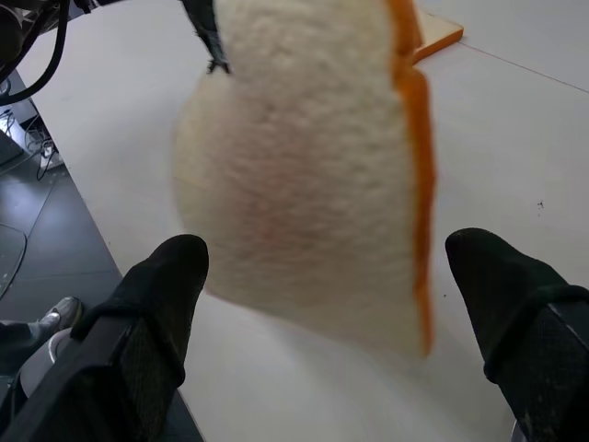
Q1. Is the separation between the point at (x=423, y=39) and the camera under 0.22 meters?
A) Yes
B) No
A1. B

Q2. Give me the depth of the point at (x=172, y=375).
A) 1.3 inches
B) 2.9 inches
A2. B

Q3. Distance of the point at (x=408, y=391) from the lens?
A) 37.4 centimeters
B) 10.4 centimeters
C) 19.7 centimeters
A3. C

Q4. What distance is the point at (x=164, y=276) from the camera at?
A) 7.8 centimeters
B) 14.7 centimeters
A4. A

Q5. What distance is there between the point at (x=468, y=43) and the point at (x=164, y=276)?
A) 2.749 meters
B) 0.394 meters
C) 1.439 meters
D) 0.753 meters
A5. B

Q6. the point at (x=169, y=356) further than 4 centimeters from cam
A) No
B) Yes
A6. B

